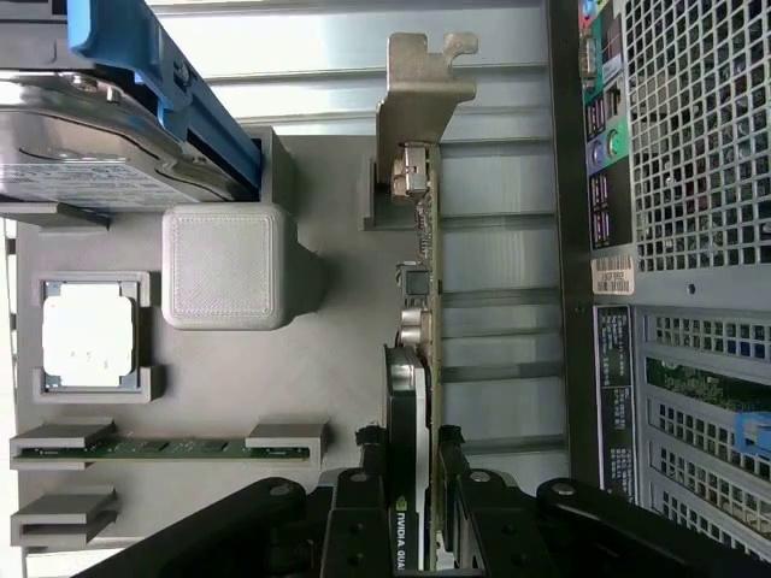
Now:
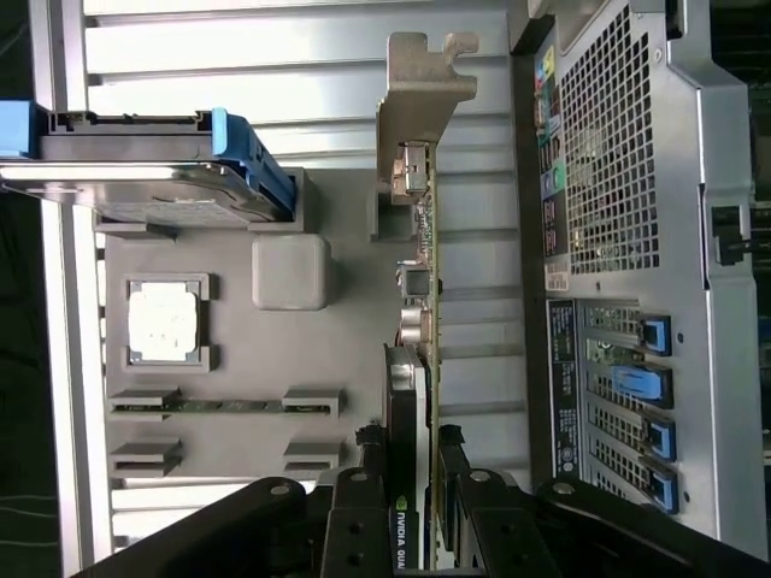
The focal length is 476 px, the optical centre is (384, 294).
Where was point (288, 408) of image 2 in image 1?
[254, 452]
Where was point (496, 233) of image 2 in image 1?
[525, 219]
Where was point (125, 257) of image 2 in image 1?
[41, 250]
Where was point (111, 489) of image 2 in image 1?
[26, 555]
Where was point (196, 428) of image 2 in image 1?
[137, 473]
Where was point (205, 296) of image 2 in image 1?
[145, 302]
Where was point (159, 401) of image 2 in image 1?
[81, 442]
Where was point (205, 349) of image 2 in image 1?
[145, 371]
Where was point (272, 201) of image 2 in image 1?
[224, 169]
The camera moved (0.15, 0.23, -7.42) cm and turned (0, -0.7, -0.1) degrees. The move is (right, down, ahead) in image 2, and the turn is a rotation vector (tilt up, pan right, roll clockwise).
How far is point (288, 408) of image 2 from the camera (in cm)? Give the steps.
In image 1: (254, 452)
Lens distortion: small
Without the rotation = (254, 452) rotated by (0, 0.7, 0.1) degrees = (260, 451)
Shift in y = 451 - 408 = 43 px
Pixels from centre = 451 - 294 = 157 px
Depth = (focal length * move down - pixels from centre * move ahead) / shift = (476 * 0.23 - 157 * (-7.42)) / 43 = (109.48 - (-1164.94)) / 43 = 1274.42 / 43 = 29.6 cm
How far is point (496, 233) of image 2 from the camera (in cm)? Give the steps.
In image 1: (525, 219)
Lens distortion: small
Without the rotation = (525, 219) rotated by (0, 0.7, 0.1) degrees = (531, 219)
Shift in x = 531 - 496 = 35 px
Pixels from centre = 531 - 384 = 147 px
Depth = (focal length * move right - pixels from centre * move ahead) / shift = (476 * 0.15 - 147 * (-7.42)) / 35 = (71.4 - (-1090.74)) / 35 = 1162.14 / 35 = 33.2 cm
